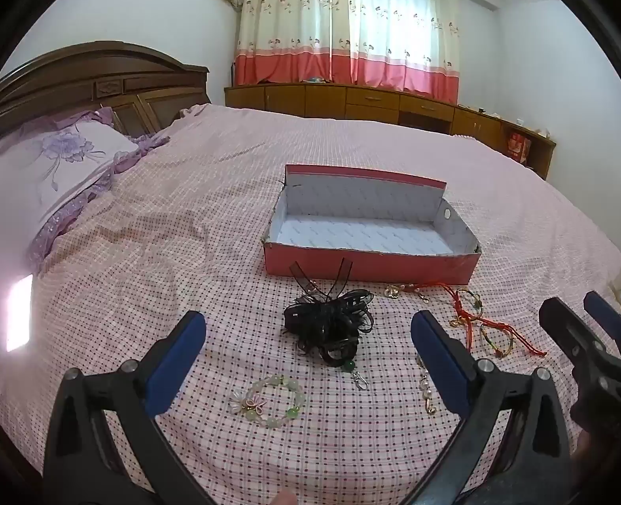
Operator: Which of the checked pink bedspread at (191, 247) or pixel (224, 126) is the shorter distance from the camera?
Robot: The checked pink bedspread at (191, 247).
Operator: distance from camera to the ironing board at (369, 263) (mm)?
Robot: No ironing board in this image.
